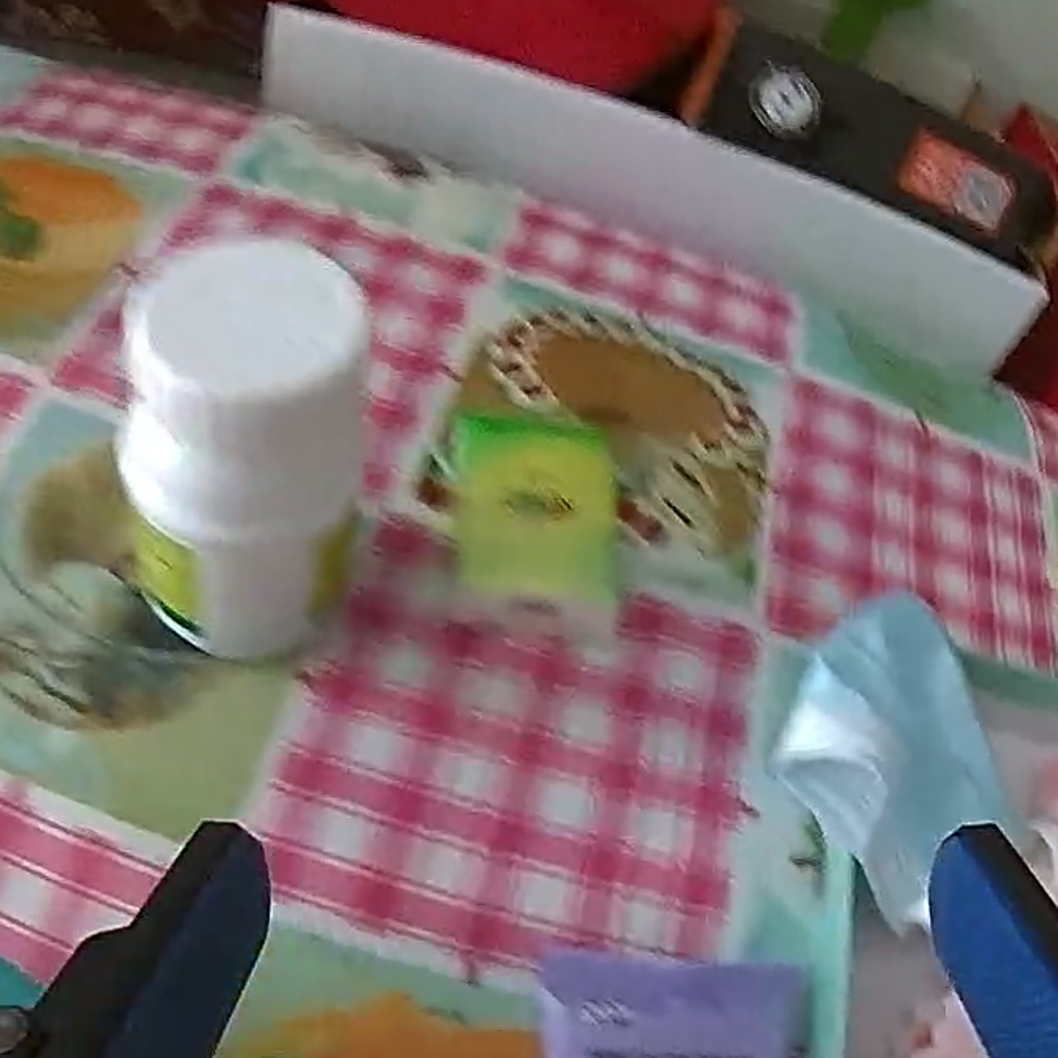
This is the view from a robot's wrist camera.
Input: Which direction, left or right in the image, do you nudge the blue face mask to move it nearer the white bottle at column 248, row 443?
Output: left
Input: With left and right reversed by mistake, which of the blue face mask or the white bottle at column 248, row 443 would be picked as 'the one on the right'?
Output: the white bottle
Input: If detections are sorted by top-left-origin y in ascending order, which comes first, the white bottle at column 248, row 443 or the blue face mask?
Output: the white bottle
